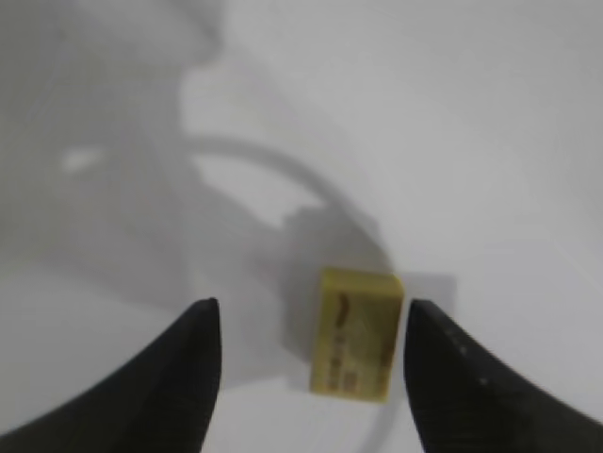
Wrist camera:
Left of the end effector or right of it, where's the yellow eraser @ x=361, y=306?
right

